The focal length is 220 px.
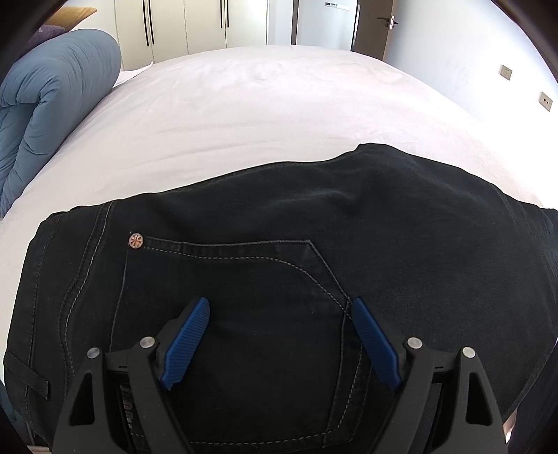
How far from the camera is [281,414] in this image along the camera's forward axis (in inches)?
3.17

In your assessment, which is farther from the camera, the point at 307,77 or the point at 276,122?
the point at 307,77

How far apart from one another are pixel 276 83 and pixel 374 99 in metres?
0.190

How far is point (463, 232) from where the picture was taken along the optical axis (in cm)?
13.9

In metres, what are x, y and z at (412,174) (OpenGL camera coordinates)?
(0.121, 0.060, -0.162)

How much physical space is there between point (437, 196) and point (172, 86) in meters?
0.552

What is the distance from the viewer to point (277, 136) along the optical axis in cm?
21.1

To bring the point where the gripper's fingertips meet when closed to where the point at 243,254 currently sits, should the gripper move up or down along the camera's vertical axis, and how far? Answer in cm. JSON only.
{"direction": "up", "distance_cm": 2.6}

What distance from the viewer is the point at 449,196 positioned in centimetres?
15.5

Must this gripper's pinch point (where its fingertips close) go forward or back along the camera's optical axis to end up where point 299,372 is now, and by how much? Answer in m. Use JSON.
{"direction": "back", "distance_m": 0.036}

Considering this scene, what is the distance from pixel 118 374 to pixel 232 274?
0.273 feet

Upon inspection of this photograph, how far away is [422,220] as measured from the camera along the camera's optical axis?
0.142m

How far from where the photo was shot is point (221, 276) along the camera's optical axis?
0.395 ft

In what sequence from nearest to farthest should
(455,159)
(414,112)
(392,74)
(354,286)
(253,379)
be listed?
(253,379)
(354,286)
(455,159)
(414,112)
(392,74)

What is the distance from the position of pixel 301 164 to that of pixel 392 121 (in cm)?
22.5

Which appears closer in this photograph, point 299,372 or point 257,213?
point 299,372

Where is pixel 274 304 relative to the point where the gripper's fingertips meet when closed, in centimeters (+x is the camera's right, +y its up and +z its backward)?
(-0.2, 0.0, 1.6)

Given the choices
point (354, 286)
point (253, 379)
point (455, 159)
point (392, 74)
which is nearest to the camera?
point (253, 379)

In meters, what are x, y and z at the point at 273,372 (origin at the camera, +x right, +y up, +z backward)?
(-0.003, -0.066, -0.094)

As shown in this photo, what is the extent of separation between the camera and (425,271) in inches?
4.86

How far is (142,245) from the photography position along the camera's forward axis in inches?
4.92

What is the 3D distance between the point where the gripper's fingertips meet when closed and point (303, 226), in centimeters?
4.7

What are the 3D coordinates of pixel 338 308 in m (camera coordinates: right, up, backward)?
(0.033, -0.038, -0.113)

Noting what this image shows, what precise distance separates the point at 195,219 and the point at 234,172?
0.051m

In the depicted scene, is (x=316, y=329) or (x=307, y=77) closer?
(x=316, y=329)

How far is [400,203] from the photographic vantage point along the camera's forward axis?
14.7 centimetres

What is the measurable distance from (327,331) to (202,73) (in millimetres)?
622
